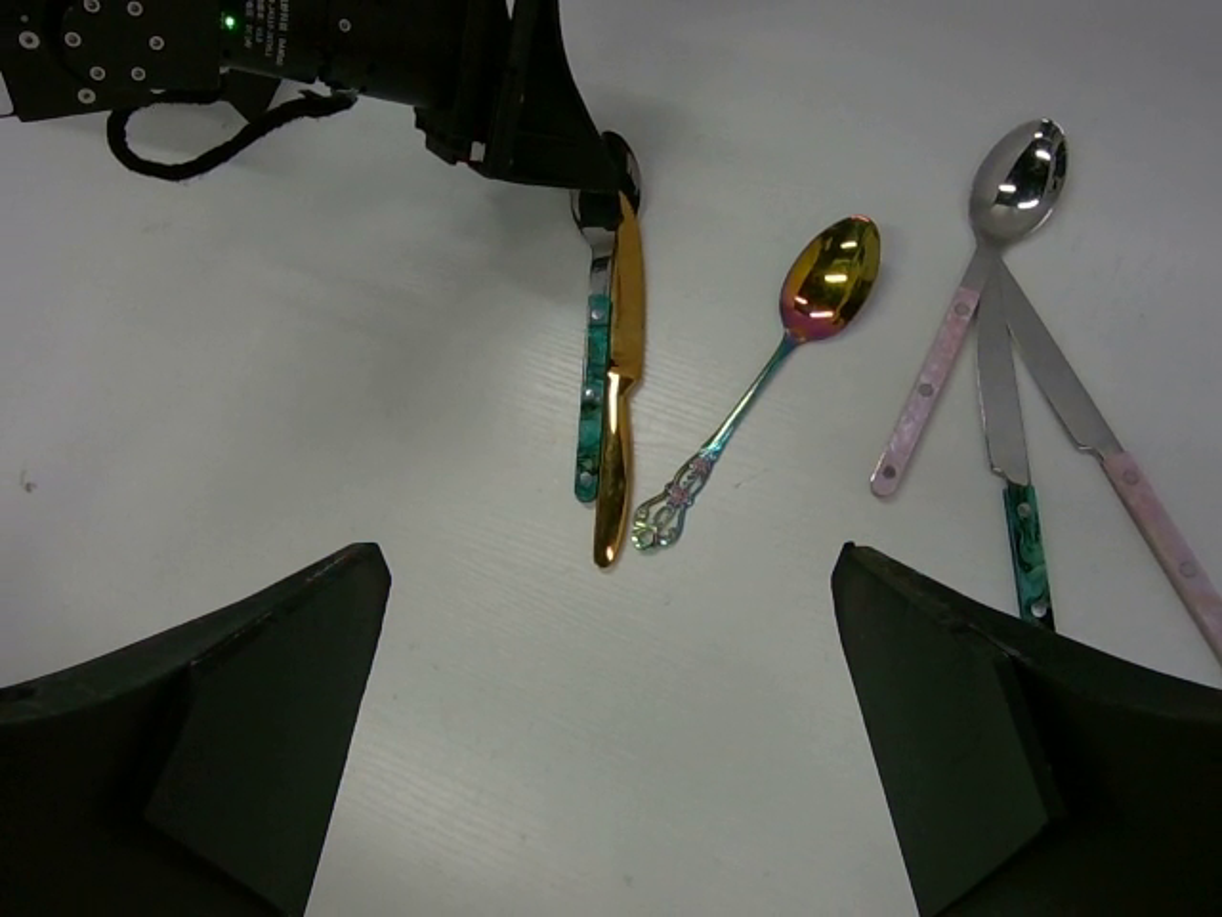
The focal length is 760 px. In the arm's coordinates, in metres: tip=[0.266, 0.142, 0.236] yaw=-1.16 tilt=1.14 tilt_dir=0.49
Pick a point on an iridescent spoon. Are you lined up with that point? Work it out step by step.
Iridescent spoon: at (829, 281)
Where the gripper would land if lowered vertically: (701, 625)
Offset right in the image: about 0.073 m
Offset up in the image: about 0.166 m
Image right, in the arm's axes = (cos(yaw), sin(yaw)) = (cos(-1.16), sin(-1.16)) = (0.399, -0.917)
Image up, in the arm's axes = (-sin(yaw), cos(yaw)) = (0.917, 0.399)
Move = offset right * image right + offset up * image up = 0.073 * (0.399, -0.917) + 0.166 * (0.917, 0.399) = (0.181, -0.001) m
Goal = tip + move = (0.266, 0.142) + (0.181, -0.001) = (0.447, 0.141) m
Distance to move = sqrt(0.181^2 + (-0.001)^2) = 0.181 m
Lined up (within 0.02 m)? 0.181 >= 0.02, so no
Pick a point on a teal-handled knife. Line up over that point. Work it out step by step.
Teal-handled knife: at (995, 348)
Where the gripper would land if lowered vertically: (701, 625)
Offset right in the image: about 0.152 m
Offset up in the image: about 0.132 m
Image right, in the arm's axes = (cos(yaw), sin(yaw)) = (cos(-1.16), sin(-1.16)) = (0.399, -0.917)
Image up, in the arm's axes = (-sin(yaw), cos(yaw)) = (0.917, 0.399)
Move = offset right * image right + offset up * image up = 0.152 * (0.399, -0.917) + 0.132 * (0.917, 0.399) = (0.182, -0.087) m
Goal = tip + move = (0.266, 0.142) + (0.182, -0.087) = (0.448, 0.055) m
Distance to move = sqrt(0.182^2 + (-0.087)^2) = 0.202 m
Already lined up (within 0.02 m)? 0.202 >= 0.02, so no
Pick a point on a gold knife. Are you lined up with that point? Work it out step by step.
Gold knife: at (625, 367)
Where the gripper would land if lowered vertically: (701, 625)
Offset right in the image: about -0.035 m
Offset up in the image: about 0.137 m
Image right, in the arm's axes = (cos(yaw), sin(yaw)) = (cos(-1.16), sin(-1.16)) = (0.399, -0.917)
Image up, in the arm's axes = (-sin(yaw), cos(yaw)) = (0.917, 0.399)
Move = offset right * image right + offset up * image up = -0.035 * (0.399, -0.917) + 0.137 * (0.917, 0.399) = (0.112, 0.087) m
Goal = tip + move = (0.266, 0.142) + (0.112, 0.087) = (0.378, 0.229) m
Distance to move = sqrt(0.112^2 + 0.087^2) = 0.142 m
Lined up (within 0.02 m)? 0.142 >= 0.02, so no
